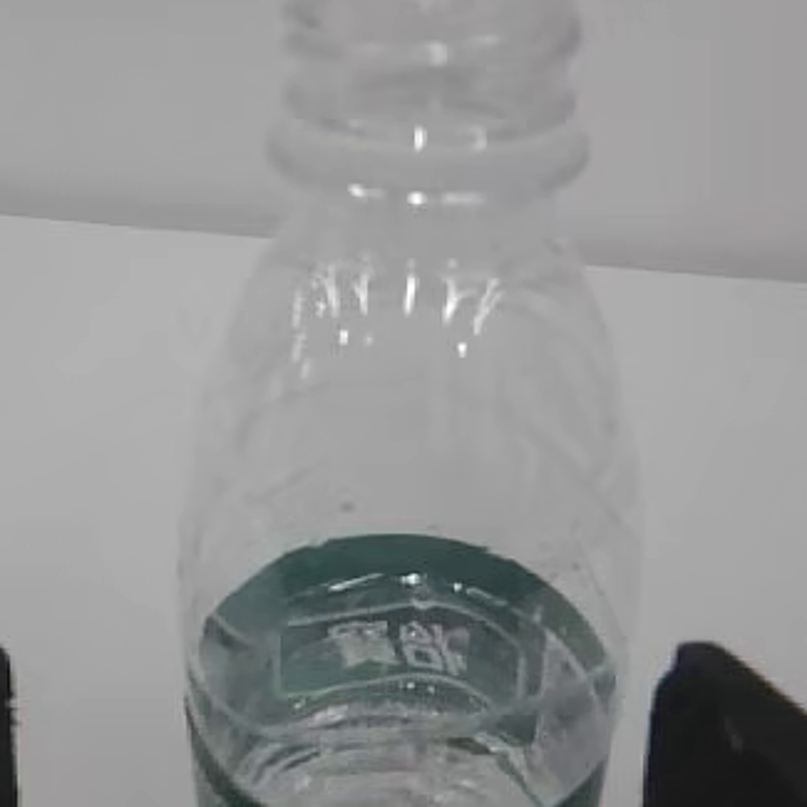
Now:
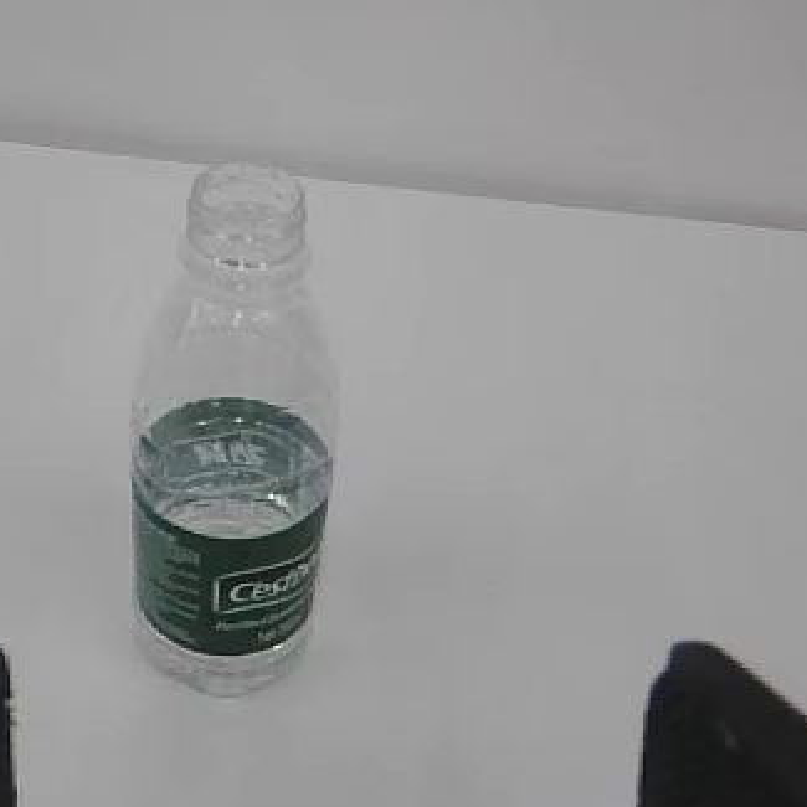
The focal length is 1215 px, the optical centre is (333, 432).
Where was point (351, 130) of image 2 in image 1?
[580, 209]
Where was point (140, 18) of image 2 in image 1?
[295, 68]
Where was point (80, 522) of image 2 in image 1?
[143, 770]
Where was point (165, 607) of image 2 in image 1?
out of view
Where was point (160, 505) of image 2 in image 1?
[242, 763]
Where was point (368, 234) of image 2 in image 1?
[612, 339]
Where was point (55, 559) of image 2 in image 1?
out of view
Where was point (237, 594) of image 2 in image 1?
out of view
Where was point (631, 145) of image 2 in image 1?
out of view
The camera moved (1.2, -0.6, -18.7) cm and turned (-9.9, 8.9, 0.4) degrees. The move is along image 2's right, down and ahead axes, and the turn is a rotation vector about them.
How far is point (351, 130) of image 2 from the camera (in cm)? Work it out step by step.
In image 1: (580, 209)
Lens distortion: small
With the camera's turn undone = (580, 209) rotated by (9.9, -8.9, -0.4) degrees = (392, -12)
Parallax in y = -12 - 130 = -142 px
Pixels from centre = -12 - 432 = -444 px
Depth = (focal length * move down - pixels from centre * move ahead) / parallax = (1215 * (-0.6) - (-444) * (-18.7)) / (-142) = (-729 - 8302.8) / (-142) = -9031.8 / (-142) = 63.6 cm
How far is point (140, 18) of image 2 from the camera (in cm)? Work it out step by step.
In image 1: (295, 68)
Lens distortion: small
With the camera's turn undone = (295, 68) rotated by (9.9, -8.9, -0.4) degrees = (90, -184)
Parallax in y = -184 - 18 = -202 px
Pixels from centre = -184 - 432 = -616 px
Depth = (focal length * move down - pixels from centre * move ahead) / parallax = (1215 * (-0.6) - (-616) * (-18.7)) / (-202) = (-729 - 11519.2) / (-202) = -12248.2 / (-202) = 60.6 cm
